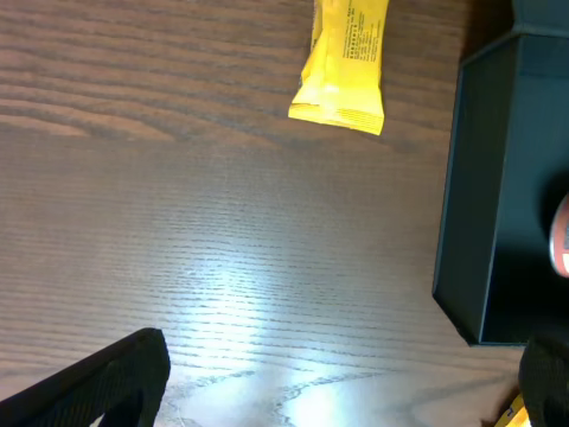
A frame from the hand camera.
Question: Say how far the tool tip is from the long yellow packet at column 337, row 100.
A. 10.4 cm B. 19.6 cm
Answer: B.

